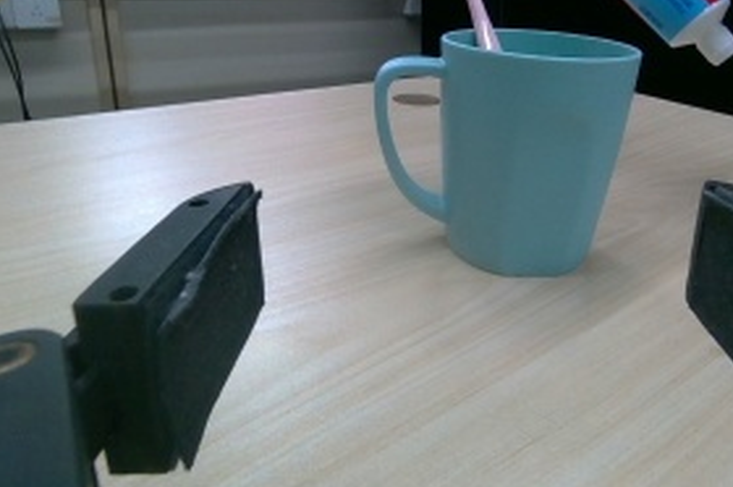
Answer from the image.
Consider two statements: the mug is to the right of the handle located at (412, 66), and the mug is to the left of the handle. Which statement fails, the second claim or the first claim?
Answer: the second claim
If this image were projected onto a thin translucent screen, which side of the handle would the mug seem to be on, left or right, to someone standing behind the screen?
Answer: left
